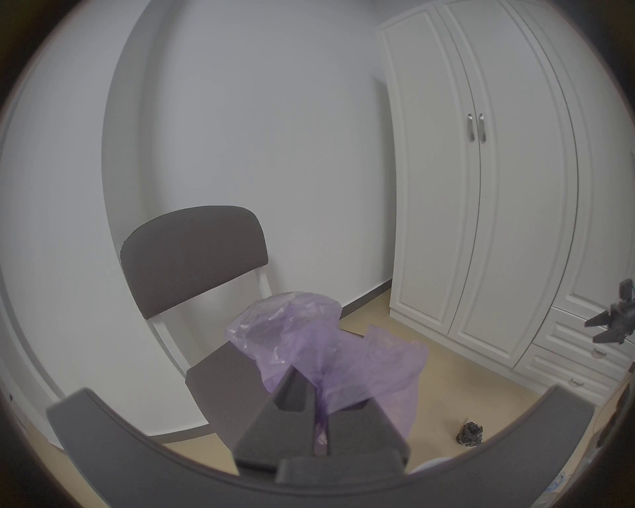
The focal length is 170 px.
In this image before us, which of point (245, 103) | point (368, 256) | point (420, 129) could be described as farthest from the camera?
point (368, 256)

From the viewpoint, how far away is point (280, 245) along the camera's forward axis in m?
0.756

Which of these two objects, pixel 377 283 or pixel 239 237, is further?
pixel 377 283

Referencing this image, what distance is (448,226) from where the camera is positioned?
0.627 meters

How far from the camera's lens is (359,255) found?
3.485 feet

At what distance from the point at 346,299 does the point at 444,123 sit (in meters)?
1.080

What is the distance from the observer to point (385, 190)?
3.507 ft

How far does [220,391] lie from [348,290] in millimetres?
903

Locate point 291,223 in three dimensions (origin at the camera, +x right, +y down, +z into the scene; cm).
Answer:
(-11.0, -14.1, 76.2)

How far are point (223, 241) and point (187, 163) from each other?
1.194ft

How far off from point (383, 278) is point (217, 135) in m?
1.343

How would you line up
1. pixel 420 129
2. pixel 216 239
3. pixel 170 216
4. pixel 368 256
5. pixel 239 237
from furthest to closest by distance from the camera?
pixel 368 256 > pixel 420 129 > pixel 239 237 > pixel 216 239 > pixel 170 216

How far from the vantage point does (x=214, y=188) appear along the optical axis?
551 mm

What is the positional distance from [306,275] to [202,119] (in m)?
0.823

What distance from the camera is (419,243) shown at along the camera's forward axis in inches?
30.42

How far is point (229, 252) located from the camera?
42.9 centimetres

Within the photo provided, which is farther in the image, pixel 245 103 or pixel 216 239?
pixel 245 103

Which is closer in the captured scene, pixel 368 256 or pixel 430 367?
pixel 430 367

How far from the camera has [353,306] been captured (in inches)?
45.31

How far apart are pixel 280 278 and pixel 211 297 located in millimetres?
320

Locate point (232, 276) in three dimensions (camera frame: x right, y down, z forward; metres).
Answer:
(-0.232, 0.060, 0.443)

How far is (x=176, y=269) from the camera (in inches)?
12.49

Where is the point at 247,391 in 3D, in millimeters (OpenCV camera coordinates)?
(-144, 287, 287)
